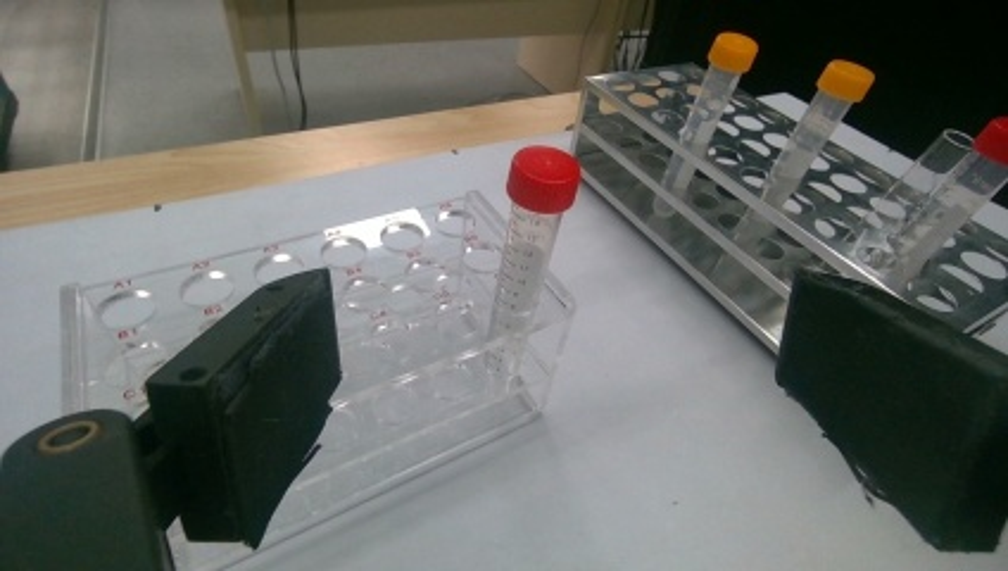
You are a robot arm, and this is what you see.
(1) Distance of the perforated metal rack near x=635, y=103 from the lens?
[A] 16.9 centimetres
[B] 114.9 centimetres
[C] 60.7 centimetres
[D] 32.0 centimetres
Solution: [D] 32.0 centimetres
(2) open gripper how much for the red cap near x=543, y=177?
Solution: 2.0 centimetres
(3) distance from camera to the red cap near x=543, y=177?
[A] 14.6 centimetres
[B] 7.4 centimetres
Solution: [A] 14.6 centimetres
